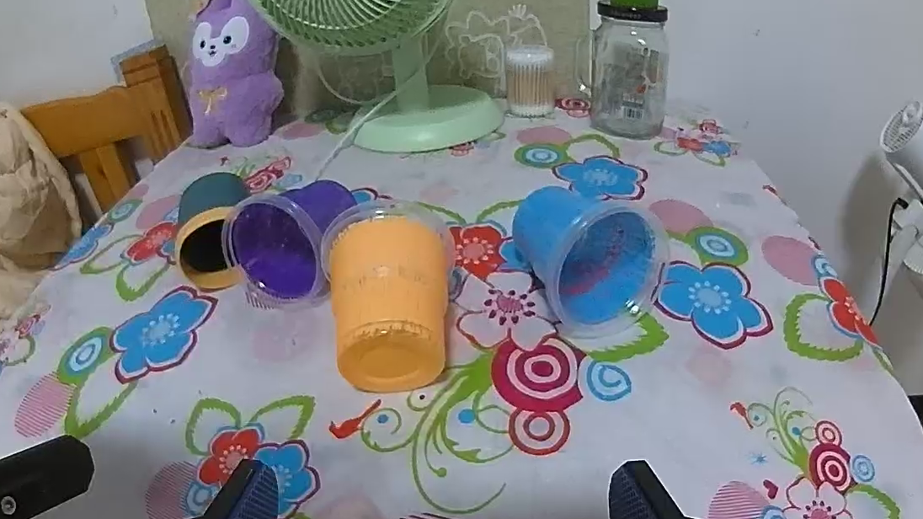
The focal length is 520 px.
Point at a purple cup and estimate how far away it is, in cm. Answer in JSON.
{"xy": [275, 232], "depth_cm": 35.7}
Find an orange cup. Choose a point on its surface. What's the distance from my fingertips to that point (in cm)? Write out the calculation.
Where the fingertips would meet: at (446, 474), depth ≈ 12.9 cm
Orange cup: at (387, 254), depth ≈ 25.7 cm
Ahead = object depth − fingertip depth = 25.7 − 12.9 = 12.8 cm
Right of the fingertips ≈ -2.8 cm
Down from the fingertips ≈ -7.5 cm
Distance = √(ahead² + right² + down²) = √(12.8² + (-2.8)² + (-7.5)²) = 15.1 cm
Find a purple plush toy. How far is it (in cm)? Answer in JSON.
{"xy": [233, 83], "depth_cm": 53.6}
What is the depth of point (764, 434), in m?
0.22
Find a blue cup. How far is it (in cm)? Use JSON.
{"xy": [594, 254], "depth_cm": 31.7}
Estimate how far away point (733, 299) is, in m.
0.30
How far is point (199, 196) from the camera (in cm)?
36.0
